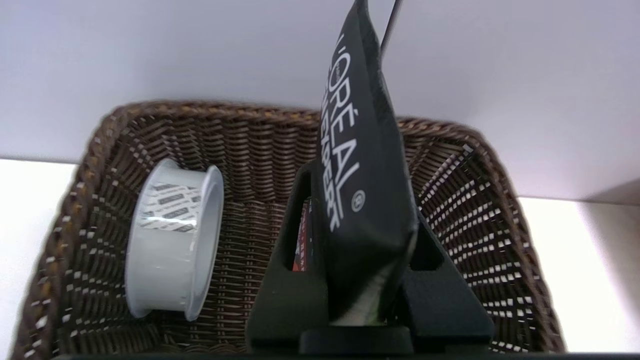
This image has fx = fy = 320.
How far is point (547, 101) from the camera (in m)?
0.25
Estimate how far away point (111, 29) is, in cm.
20.0
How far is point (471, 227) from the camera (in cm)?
25.6
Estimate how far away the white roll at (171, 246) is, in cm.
19.7
